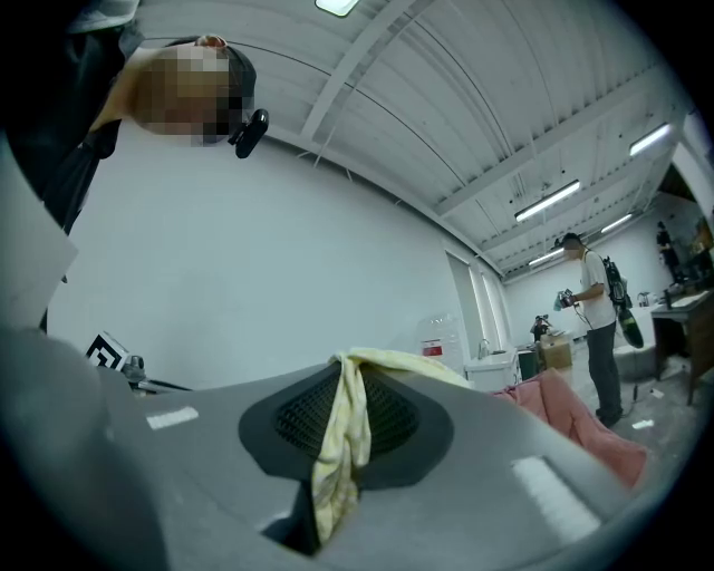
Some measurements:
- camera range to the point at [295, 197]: 1.10 m.
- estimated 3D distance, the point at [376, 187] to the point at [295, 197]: 1.11 m.
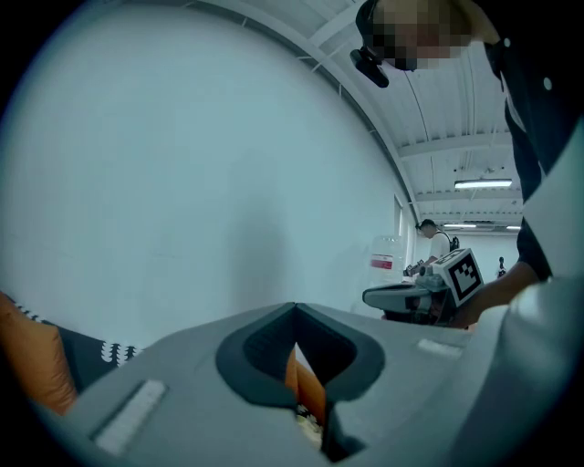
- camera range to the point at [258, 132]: 0.54 m.
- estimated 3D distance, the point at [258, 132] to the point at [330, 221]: 0.63 m.
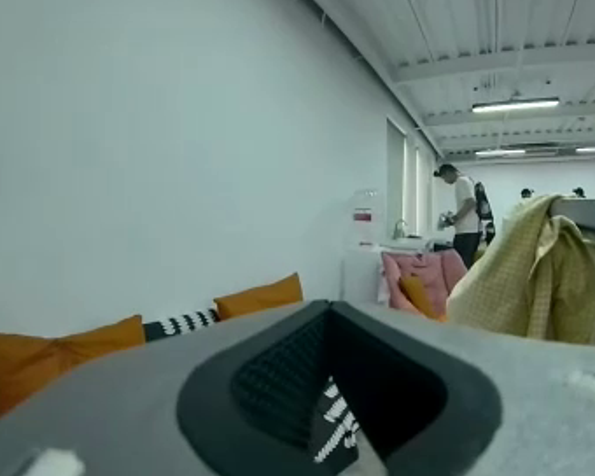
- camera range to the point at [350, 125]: 2.25 m.
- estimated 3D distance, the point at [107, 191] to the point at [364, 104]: 2.50 m.
